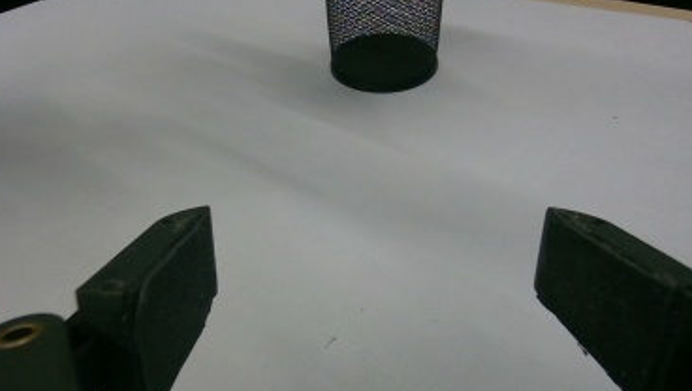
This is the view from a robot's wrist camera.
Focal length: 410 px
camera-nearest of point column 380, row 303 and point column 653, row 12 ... point column 380, row 303
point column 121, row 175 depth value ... 248 millimetres
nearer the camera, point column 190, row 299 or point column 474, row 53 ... point column 190, row 299
